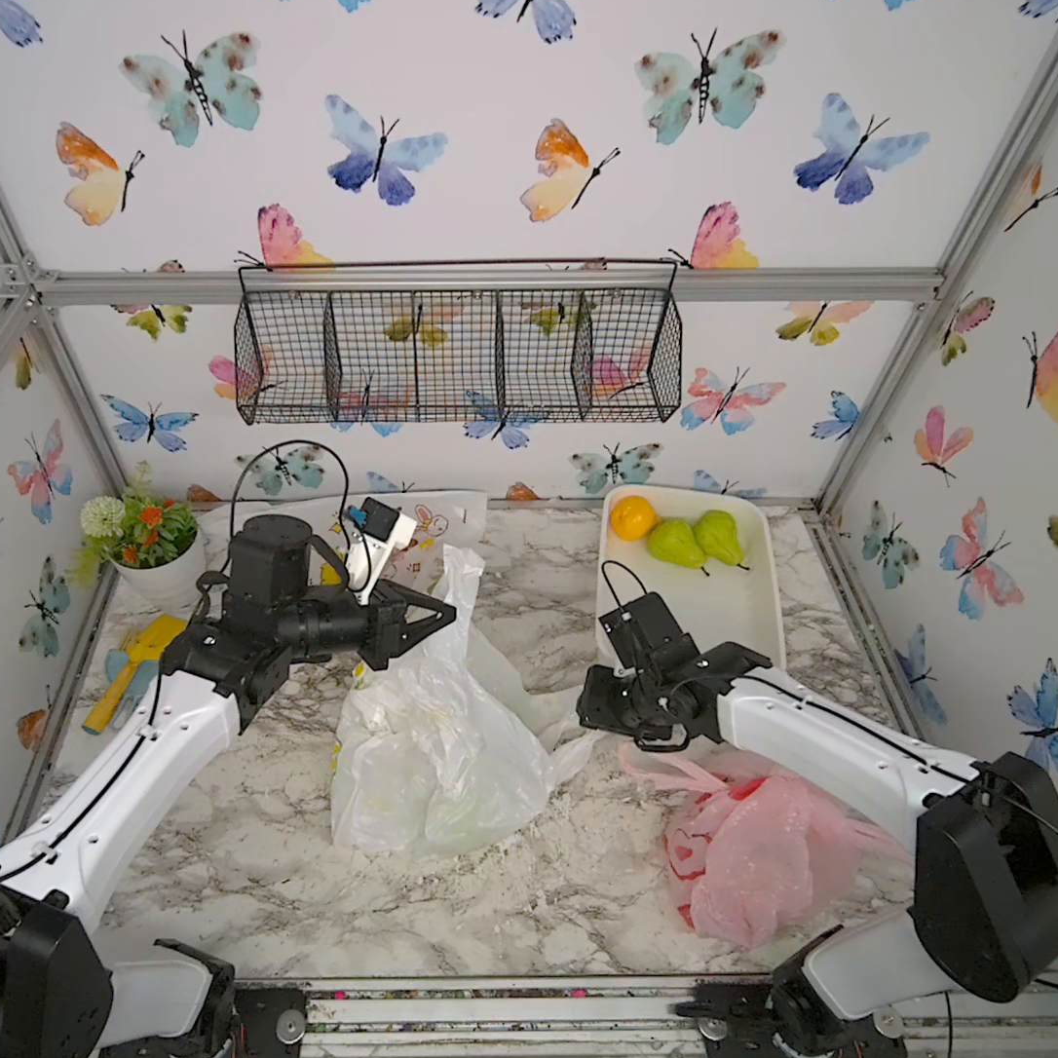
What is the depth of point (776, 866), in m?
0.726
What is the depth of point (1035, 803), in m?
0.454
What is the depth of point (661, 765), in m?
0.812
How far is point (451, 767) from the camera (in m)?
0.804
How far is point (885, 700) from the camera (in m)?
1.019
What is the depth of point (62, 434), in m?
1.080
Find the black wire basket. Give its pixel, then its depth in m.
(546, 340), 0.999 m
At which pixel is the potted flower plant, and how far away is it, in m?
(147, 538), 0.985 m
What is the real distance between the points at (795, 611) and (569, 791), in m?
0.461
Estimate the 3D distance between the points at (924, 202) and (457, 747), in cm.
86.2
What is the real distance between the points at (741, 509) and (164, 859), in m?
0.951
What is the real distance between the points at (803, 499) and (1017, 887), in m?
0.945
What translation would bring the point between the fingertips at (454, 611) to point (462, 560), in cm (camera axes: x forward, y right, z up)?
3.7, 0.9, 5.1
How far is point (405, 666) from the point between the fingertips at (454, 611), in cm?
8.2
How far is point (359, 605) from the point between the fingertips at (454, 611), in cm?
10.8
